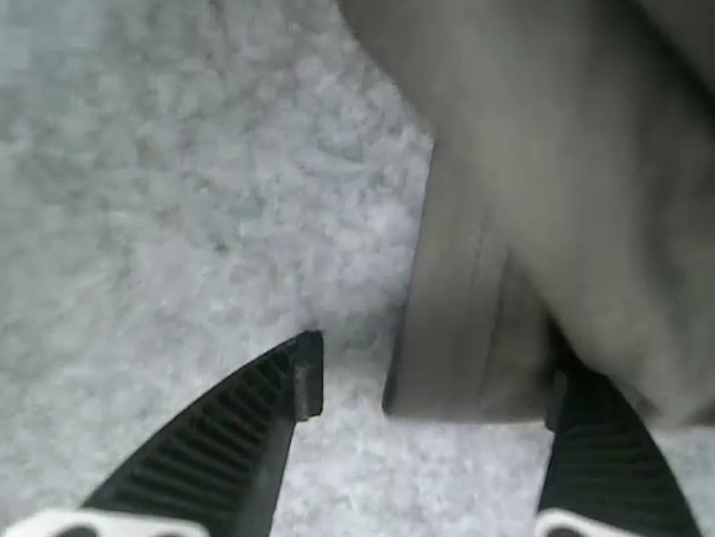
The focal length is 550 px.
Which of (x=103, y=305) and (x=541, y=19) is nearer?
(x=541, y=19)

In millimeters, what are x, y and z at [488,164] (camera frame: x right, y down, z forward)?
(22, -18, 92)

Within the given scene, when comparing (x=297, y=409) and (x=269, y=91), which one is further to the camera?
(x=297, y=409)

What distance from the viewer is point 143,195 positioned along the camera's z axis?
0.347 feet

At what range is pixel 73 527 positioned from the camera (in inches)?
2.81

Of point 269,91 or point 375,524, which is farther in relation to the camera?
point 375,524

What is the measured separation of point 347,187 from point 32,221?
0.207 feet

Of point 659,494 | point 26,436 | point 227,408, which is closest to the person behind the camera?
point 659,494

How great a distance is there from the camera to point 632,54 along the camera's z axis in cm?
8.2

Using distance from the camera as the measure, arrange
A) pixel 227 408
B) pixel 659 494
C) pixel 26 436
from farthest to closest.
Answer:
pixel 26 436 > pixel 227 408 > pixel 659 494

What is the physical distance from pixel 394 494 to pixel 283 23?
0.118 meters

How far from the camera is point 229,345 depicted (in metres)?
0.124

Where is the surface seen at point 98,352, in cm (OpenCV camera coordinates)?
(-5.9, 1.9, 12.8)

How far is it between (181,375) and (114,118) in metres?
0.061

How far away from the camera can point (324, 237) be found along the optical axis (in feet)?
0.354

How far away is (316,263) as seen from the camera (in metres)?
0.111

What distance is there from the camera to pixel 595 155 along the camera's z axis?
8.9cm

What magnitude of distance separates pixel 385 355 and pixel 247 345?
31mm

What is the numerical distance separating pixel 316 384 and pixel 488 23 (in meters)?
0.077

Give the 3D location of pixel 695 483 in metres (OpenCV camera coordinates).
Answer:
(0.085, 0.054, 0.139)

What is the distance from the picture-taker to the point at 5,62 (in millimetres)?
94

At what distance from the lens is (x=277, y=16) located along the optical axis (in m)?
0.088
